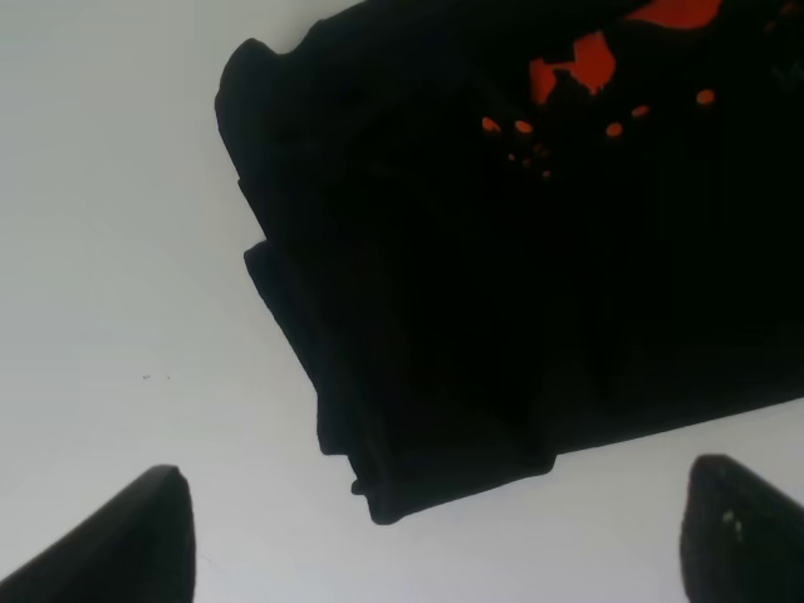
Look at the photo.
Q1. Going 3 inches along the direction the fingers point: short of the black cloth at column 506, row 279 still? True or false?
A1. true

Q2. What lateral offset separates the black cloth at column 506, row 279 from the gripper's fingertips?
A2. right: 1.1 inches

